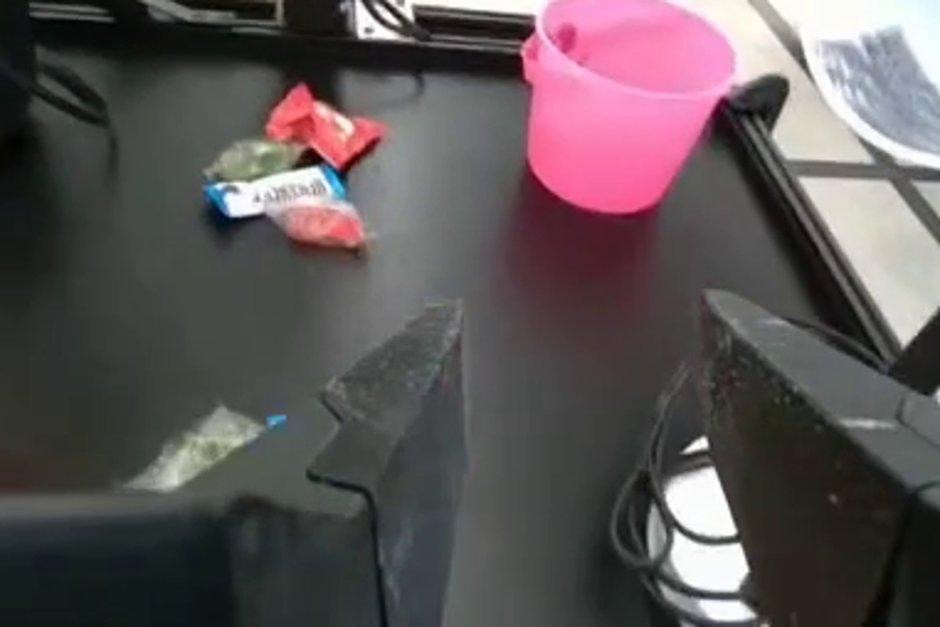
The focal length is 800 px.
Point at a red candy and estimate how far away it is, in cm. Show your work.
Pixel: (309, 122)
Edge pixels: (277, 106), (365, 150)
Size in the image = sqrt((365 - 277)**2 + (150 - 106)**2) = 98 px
Physical size ~ 7.2 cm
Distance from the camera = focal length * physical size / size in the image = 800 * 7.2 / 98 = 58.8 cm
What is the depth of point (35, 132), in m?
0.542
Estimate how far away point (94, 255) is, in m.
0.473
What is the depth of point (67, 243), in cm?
47.6
